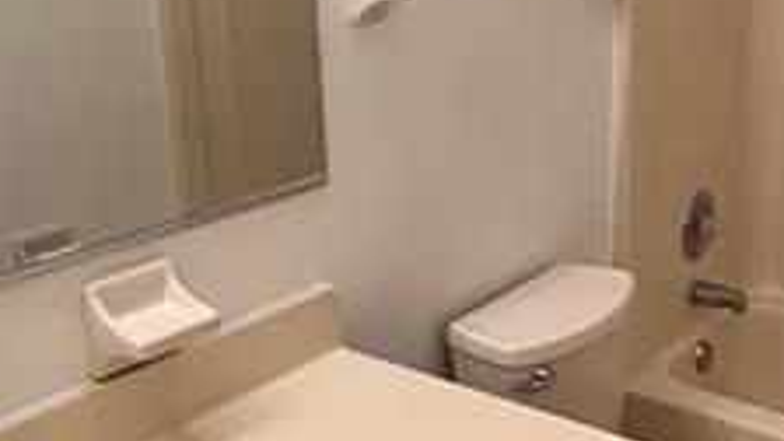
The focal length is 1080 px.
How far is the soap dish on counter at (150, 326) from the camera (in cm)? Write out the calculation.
Edge pixels: (89, 357), (218, 312)
Actual size ≈ 15.0 cm
Size in the image = √((218 - 89)² + (357 - 312)²) = 137 px
Depth = focal length × actual size / size in the image = 1080 × 15.0 / 137 = 118.2 cm
